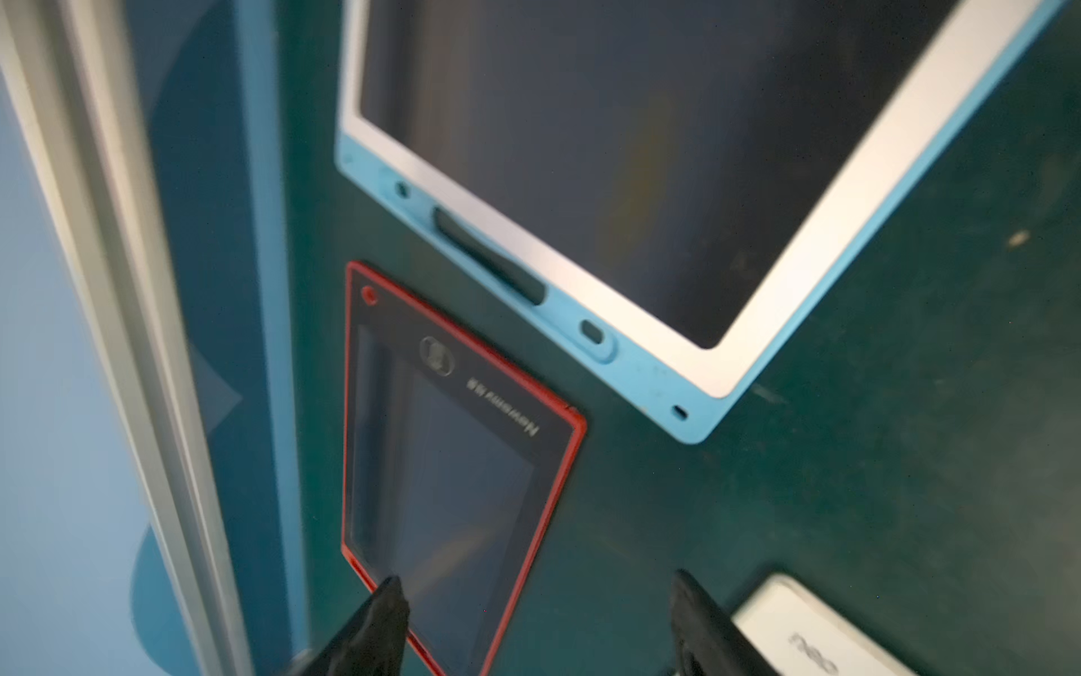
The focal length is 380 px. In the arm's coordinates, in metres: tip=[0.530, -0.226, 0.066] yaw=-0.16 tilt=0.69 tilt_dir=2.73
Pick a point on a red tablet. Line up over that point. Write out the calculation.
Red tablet: pixel (463, 440)
Going straight down, the gripper lands at: (620, 486)
Gap right in the image: about -0.078 m
Gap up in the image: about -0.007 m, after correcting for the viewing angle (in raw pixels, the point is above the landing spot)
Image right, in the arm's axes = (cos(yaw), sin(yaw)) = (cos(-0.16), sin(-0.16)) = (0.987, -0.159)
Image up, in the arm's axes = (-sin(yaw), cos(yaw)) = (0.159, 0.987)
Move = gap right * image right + gap up * image up = -0.078 * (0.987, -0.159) + (-0.007) * (0.159, 0.987) = (-0.078, 0.005) m
Target = tip + move = (0.530, -0.226) + (-0.078, 0.005) = (0.452, -0.221) m
Length of the move = sqrt((-0.078)^2 + 0.005^2) = 0.078 m
Lined up before the move (within 0.02 m)? 0.078 >= 0.02, so no
